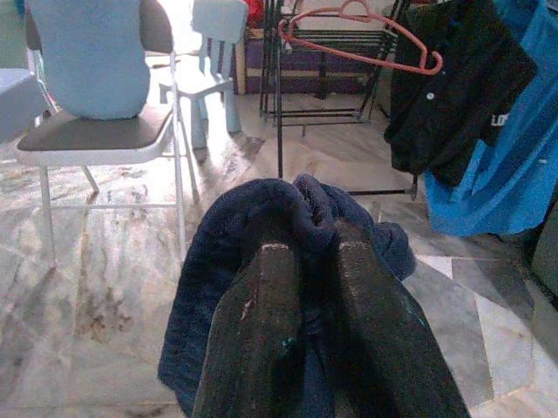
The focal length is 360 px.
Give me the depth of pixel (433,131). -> Looks like 0.826 meters.
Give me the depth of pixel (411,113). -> Looks like 0.844 meters.
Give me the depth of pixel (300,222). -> Looks like 0.080 meters.
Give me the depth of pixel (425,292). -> Looks like 1.058 meters.
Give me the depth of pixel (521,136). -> Looks like 0.892 meters.
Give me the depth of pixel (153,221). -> Looks like 1.266 meters.
